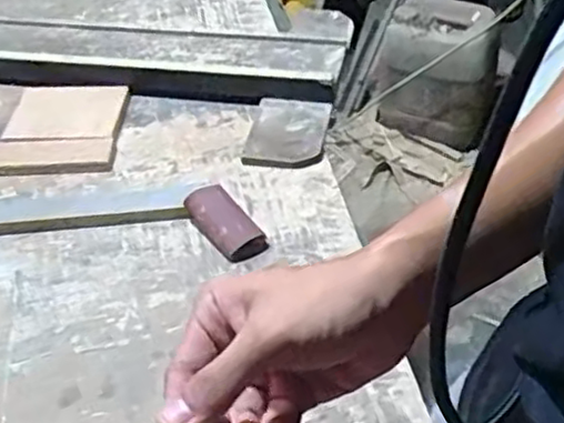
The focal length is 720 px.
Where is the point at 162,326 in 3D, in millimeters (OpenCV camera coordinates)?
(-133, 128, 812)

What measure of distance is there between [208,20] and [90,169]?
0.422 m

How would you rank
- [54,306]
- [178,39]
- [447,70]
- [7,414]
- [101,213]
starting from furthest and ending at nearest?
[447,70] > [178,39] > [101,213] > [54,306] > [7,414]

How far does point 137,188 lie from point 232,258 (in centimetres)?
18.7

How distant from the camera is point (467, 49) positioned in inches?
68.35

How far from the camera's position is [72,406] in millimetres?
752

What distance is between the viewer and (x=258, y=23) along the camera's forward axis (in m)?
1.303

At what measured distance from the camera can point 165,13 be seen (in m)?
1.307

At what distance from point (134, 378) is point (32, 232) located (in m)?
0.269

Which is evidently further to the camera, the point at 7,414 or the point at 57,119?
the point at 57,119

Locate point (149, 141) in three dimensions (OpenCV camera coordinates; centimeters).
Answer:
(-19.1, -10.1, 104.4)

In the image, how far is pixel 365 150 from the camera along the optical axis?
201.5 cm

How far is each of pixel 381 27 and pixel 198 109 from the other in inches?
43.67

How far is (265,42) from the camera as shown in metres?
1.169

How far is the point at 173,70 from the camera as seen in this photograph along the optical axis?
1105 millimetres

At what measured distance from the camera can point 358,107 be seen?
6.864 feet

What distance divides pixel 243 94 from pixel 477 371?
763 millimetres

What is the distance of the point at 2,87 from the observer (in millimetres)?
1137

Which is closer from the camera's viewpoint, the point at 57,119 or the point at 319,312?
the point at 319,312

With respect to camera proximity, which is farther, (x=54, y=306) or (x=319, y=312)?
(x=54, y=306)

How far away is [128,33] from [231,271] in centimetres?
54.4

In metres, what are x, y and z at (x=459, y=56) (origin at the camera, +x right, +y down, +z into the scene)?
(0.437, -0.384, 1.763)

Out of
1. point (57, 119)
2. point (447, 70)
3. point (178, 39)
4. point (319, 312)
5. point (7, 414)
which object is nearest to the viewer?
point (319, 312)
